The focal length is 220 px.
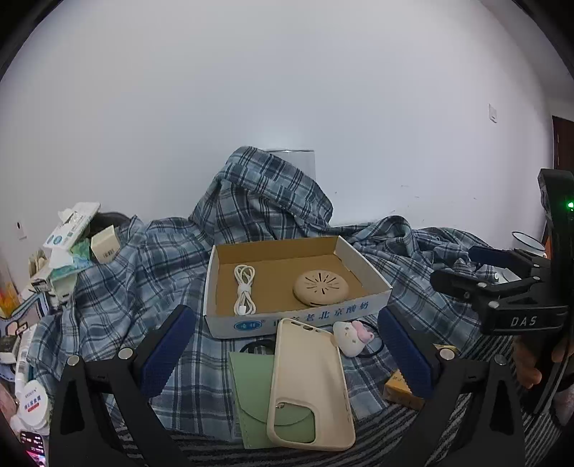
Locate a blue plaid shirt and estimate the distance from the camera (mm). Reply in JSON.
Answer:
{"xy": [144, 280], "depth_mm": 309}

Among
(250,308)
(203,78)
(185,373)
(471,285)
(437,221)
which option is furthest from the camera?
(437,221)

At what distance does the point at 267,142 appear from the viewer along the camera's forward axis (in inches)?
19.44

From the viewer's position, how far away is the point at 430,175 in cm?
63.6

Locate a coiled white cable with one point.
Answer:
(245, 289)

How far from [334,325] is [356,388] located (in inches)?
3.14

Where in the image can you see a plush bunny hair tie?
[353, 336]

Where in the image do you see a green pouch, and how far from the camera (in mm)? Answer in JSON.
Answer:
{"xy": [251, 388], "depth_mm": 147}

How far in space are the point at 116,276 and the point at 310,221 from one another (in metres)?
0.385

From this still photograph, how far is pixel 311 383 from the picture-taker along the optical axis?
0.553 ft

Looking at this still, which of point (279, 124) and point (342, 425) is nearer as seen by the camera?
point (342, 425)

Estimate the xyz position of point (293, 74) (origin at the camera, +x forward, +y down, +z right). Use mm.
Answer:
(428, -413, 16)

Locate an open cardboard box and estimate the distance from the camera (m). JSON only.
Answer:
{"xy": [298, 316], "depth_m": 0.243}

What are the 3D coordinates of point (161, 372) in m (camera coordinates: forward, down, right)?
(0.065, 0.051, -0.049)

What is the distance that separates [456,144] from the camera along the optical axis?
0.605 m

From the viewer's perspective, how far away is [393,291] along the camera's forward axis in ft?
1.057

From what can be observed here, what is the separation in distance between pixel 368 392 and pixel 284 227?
0.317 m

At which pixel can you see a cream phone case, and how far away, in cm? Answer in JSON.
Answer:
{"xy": [309, 388], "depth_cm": 16.3}

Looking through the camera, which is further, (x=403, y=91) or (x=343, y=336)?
(x=403, y=91)

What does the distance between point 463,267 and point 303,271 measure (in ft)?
0.976

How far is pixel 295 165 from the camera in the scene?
40.2 centimetres

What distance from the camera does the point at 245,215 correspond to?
15.50 inches

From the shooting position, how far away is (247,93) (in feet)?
1.408
